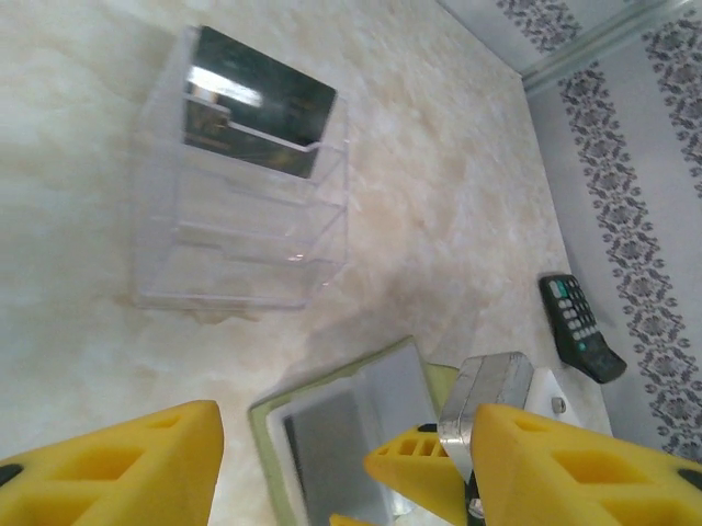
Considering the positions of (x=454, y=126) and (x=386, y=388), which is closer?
(x=386, y=388)

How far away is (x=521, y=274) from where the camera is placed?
526 millimetres

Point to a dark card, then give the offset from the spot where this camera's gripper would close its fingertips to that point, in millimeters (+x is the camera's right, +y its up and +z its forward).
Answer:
(258,115), offset (-45, 113, 130)

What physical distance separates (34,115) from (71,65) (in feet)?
0.12

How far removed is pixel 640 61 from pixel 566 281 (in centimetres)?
40.2

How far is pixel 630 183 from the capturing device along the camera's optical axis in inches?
26.79

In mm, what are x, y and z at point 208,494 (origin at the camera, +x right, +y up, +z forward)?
(-27, -46, 86)

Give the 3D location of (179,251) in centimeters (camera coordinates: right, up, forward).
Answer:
(-8.7, 0.8, 22.9)

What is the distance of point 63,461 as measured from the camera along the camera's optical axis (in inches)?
2.57

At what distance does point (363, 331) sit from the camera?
0.31 metres

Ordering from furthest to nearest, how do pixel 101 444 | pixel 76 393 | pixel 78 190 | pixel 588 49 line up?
pixel 588 49 → pixel 78 190 → pixel 76 393 → pixel 101 444

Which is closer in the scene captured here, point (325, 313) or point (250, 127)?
point (250, 127)

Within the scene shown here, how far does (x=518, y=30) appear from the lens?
69.5cm

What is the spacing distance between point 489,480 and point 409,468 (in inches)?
5.81

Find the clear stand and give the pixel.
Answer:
(236, 219)

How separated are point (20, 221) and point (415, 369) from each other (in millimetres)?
269

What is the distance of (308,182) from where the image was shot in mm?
313

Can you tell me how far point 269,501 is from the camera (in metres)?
0.23

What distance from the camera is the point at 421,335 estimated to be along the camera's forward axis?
1.171 ft
